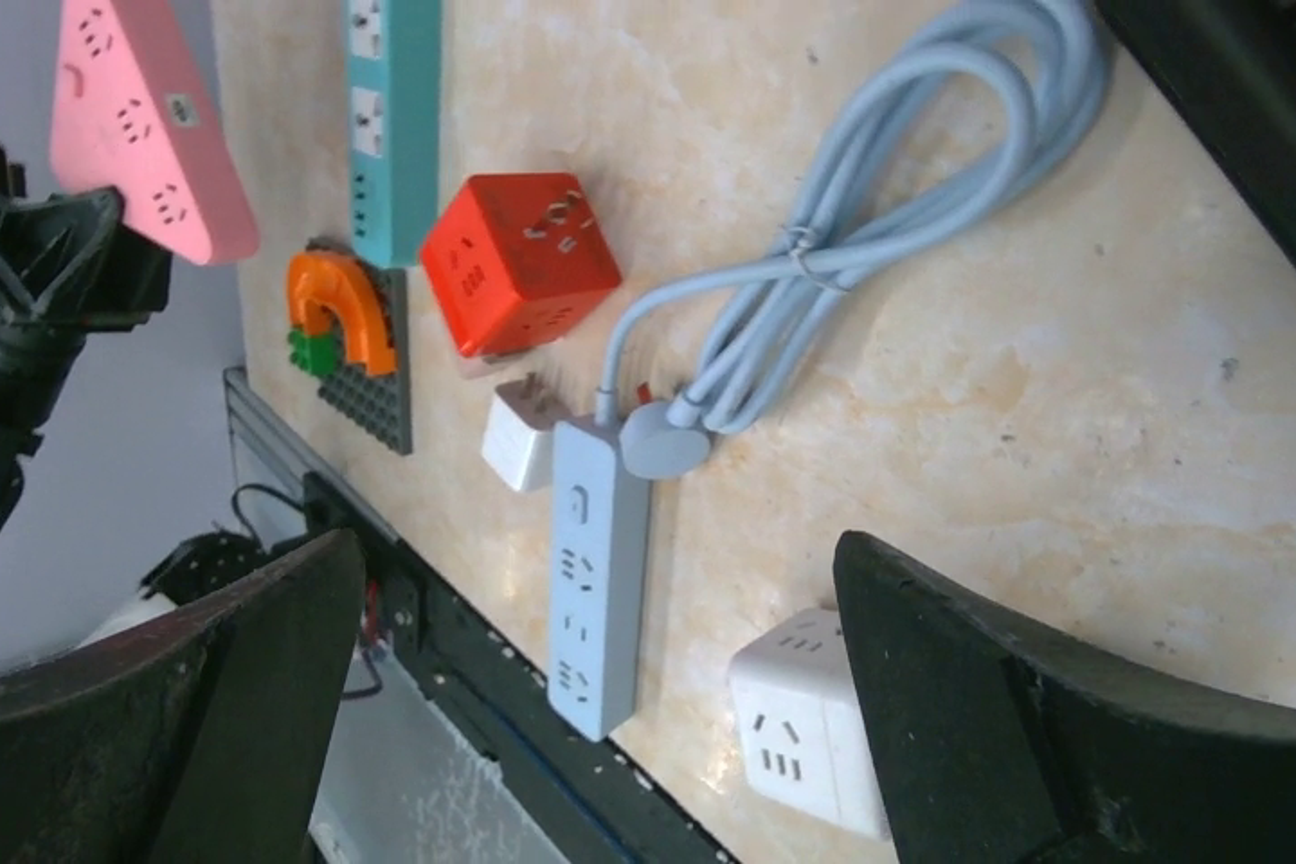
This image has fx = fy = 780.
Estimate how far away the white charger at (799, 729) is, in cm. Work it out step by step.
Actual size ≈ 6.4 cm
Opposite edges: (775, 628), (821, 817)
Size in pixels = √((821 − 775)² + (817 − 628)²) = 195 px
Distance = focal length × actual size / size in pixels = 780 × 6.4 / 195 = 25.6 cm
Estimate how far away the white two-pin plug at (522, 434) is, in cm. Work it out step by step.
Actual size ≈ 5.6 cm
Opposite edges: (508, 484), (538, 382)
Size in pixels = √((538 − 508)² + (484 − 382)²) = 106 px
Distance = focal length × actual size / size in pixels = 780 × 5.6 / 106 = 41.2 cm
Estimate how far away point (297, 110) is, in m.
0.553
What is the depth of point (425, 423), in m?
0.523
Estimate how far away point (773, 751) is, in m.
0.269
